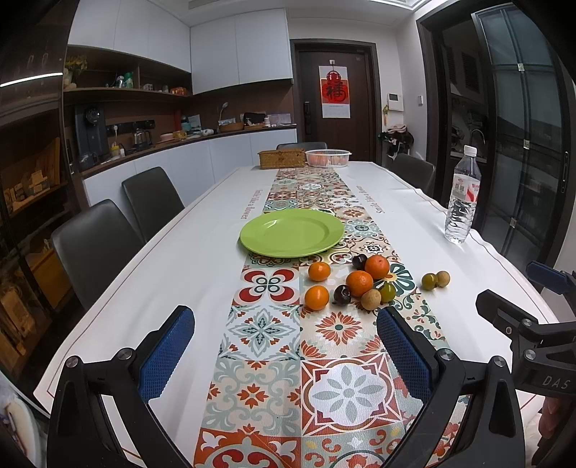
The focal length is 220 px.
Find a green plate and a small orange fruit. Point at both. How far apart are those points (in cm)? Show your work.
Green plate: at (284, 233), depth ≈ 48.5 cm
Small orange fruit: at (316, 296), depth ≈ 28.2 cm
Gap across the image ≈ 10.2 cm
Depth gap = 48.5 - 28.2 = 20.3 cm
Straight-line distance = sqrt(gap across the image^2 + depth gap^2) = sqrt(10.2^2 + 20.3^2) = 22.7 cm
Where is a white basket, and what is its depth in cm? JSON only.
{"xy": [319, 158], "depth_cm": 111.6}
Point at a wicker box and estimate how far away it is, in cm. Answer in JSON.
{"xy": [273, 158], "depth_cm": 116.7}
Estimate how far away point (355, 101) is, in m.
2.099
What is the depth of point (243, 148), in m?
2.030
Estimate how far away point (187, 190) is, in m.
1.563
